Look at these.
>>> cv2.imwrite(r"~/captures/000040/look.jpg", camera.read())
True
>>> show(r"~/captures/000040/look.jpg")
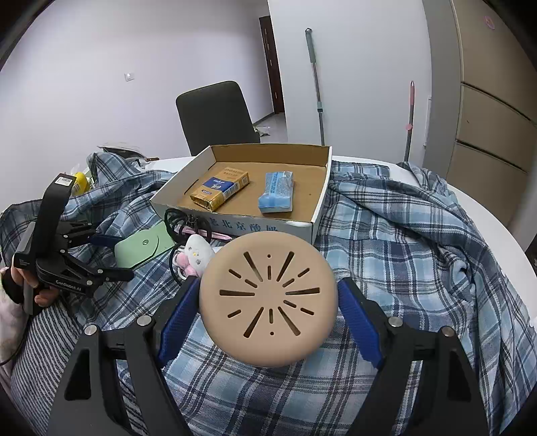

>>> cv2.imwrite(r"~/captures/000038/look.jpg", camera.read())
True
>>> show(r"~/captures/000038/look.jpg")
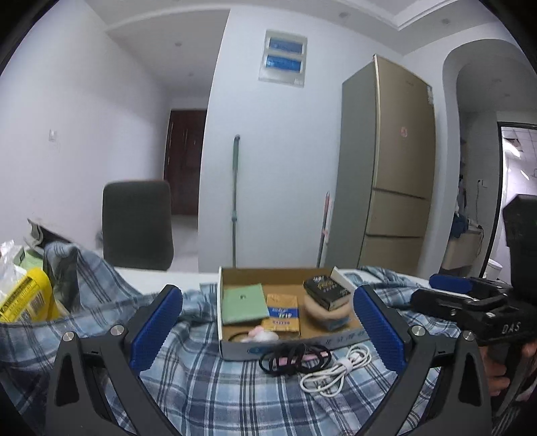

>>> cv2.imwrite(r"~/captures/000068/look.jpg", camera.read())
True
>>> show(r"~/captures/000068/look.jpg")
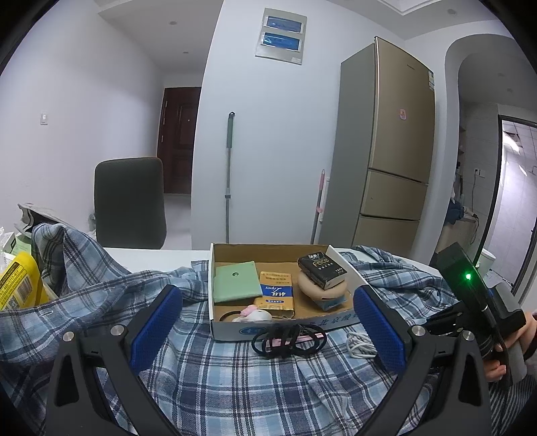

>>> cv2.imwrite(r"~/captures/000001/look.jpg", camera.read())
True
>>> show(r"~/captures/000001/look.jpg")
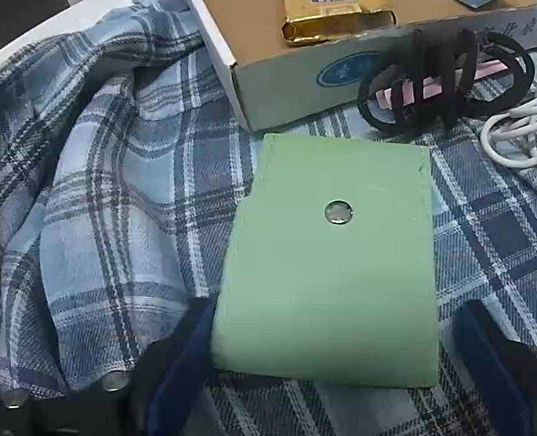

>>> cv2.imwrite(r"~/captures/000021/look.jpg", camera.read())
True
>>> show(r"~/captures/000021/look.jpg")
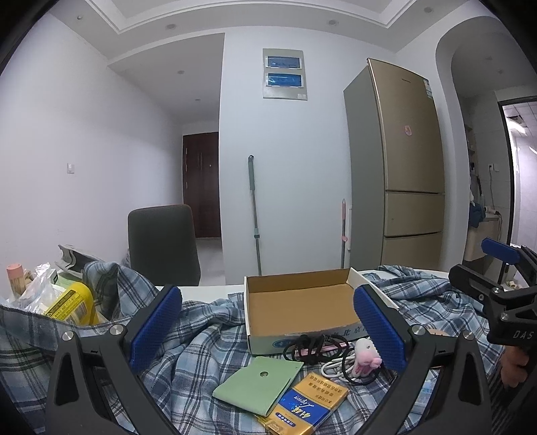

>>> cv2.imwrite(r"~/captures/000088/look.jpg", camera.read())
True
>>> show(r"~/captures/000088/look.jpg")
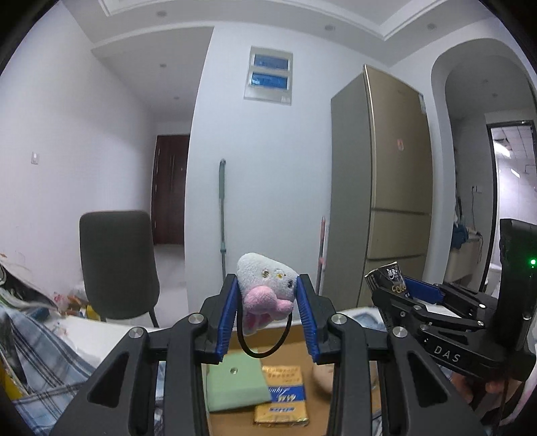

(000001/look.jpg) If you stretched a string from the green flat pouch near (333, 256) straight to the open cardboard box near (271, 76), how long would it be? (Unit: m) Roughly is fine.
About 0.07 meters.
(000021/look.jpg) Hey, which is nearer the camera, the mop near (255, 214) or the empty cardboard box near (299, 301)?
The empty cardboard box.
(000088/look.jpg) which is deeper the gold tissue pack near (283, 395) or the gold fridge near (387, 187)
The gold fridge.
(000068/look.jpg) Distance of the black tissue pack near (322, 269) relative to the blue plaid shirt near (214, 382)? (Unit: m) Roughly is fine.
About 0.21 meters.
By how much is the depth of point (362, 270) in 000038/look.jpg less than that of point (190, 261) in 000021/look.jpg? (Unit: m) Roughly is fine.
0.55 meters.
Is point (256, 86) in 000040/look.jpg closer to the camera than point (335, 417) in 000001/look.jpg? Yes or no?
No.
